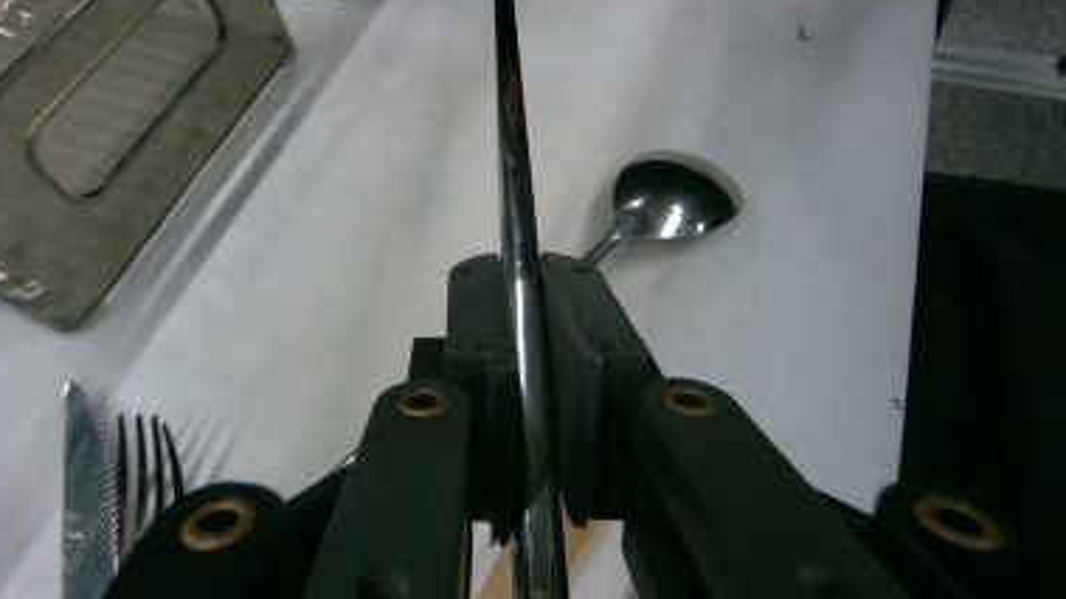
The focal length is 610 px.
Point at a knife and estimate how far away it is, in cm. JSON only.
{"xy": [91, 496], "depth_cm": 17.0}
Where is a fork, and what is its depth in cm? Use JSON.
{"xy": [156, 479], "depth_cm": 17.7}
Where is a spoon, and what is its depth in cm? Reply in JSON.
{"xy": [679, 198], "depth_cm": 19.4}
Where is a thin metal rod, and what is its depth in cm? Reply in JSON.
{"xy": [538, 549], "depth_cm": 7.9}
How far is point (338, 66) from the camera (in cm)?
25.9
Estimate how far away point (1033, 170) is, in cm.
97.8
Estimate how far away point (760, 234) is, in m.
0.20
